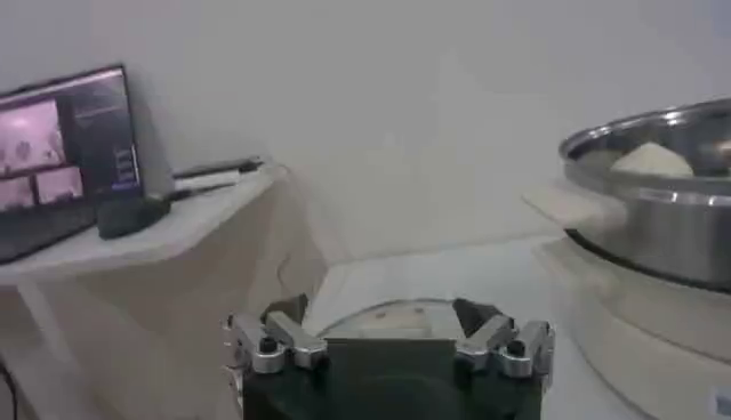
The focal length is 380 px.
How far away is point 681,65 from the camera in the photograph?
56.7 centimetres

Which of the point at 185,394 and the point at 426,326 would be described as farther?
the point at 185,394

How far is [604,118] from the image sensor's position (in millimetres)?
613

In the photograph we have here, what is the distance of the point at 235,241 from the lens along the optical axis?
781mm

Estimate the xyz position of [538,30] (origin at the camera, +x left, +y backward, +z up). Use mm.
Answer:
(-278, -592, 285)

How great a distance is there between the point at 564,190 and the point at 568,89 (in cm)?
37.6

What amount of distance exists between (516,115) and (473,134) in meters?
0.076

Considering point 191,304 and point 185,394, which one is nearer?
point 191,304

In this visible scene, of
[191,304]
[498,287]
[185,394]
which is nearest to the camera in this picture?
[498,287]

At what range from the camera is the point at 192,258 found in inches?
31.73

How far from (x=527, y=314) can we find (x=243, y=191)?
43.7 cm

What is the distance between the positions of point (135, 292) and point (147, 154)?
0.336 meters

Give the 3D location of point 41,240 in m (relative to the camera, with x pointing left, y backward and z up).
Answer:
(0.449, -0.522, -0.042)

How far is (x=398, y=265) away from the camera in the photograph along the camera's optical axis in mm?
690

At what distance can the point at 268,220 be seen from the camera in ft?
2.483

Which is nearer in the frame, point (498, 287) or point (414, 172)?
point (498, 287)

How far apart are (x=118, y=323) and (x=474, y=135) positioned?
90.9 centimetres

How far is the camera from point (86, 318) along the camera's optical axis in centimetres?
90.5

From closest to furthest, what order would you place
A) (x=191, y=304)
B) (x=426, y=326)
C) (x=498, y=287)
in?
1. (x=426, y=326)
2. (x=498, y=287)
3. (x=191, y=304)

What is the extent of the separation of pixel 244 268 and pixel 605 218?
2.256 feet

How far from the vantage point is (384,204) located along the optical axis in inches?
28.12

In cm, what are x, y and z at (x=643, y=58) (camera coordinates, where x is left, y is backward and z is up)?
(-43.2, -57.6, 23.4)

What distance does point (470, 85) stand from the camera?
0.632 m
